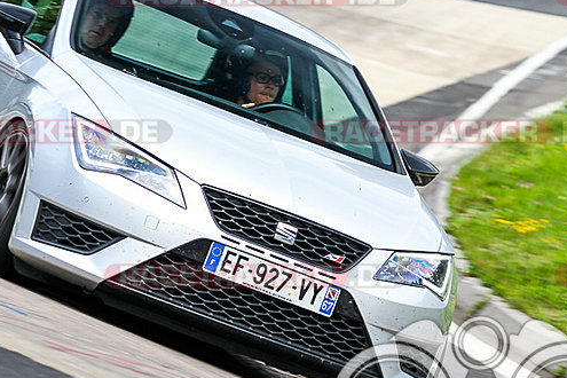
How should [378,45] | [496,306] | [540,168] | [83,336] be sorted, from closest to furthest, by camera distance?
[83,336], [496,306], [540,168], [378,45]

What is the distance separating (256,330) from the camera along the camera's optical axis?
9991 mm

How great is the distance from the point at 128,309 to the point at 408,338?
49.8 inches

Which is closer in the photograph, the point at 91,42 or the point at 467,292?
the point at 91,42

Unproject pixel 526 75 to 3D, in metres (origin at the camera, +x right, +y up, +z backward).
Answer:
(3.06, 1.44, -31.17)

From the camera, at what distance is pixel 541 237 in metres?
18.7

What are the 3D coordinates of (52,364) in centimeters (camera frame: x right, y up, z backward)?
(-75, -57, -799)

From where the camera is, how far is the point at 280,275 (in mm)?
9958

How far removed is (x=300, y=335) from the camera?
10.1 metres

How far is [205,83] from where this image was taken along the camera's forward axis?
12.1 meters

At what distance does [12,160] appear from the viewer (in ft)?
35.9

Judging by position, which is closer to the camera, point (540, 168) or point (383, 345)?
point (383, 345)

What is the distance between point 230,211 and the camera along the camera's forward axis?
9.99 metres

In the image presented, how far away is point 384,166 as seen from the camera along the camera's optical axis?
12.6 metres

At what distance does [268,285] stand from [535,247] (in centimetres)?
836

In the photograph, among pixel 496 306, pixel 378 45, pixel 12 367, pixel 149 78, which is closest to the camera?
pixel 12 367

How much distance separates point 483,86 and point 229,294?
20.0 metres

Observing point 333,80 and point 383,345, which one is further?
point 333,80

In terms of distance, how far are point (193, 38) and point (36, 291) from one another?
2143 millimetres

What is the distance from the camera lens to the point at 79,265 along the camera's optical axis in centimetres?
1000

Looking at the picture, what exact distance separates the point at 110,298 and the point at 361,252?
108cm

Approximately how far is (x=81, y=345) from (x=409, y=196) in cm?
343

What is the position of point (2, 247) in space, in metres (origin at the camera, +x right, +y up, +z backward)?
(-1.20, -0.25, -10.55)
